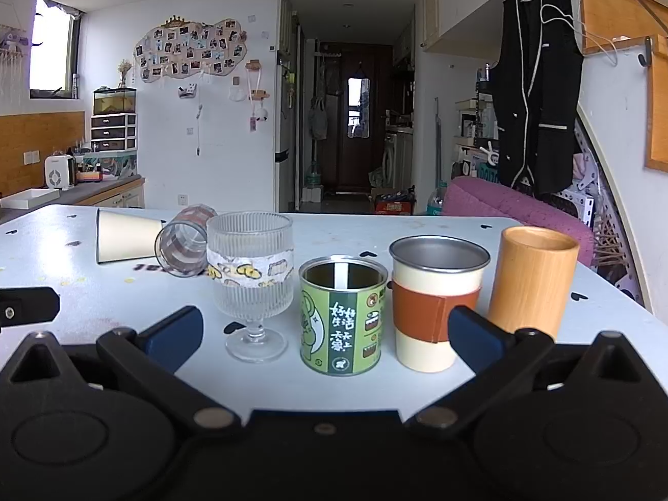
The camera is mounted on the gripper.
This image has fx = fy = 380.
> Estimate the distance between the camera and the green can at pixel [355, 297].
About 27.6 cm
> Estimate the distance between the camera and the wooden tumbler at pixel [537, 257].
About 25.1 cm
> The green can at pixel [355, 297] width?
About 6.5 cm
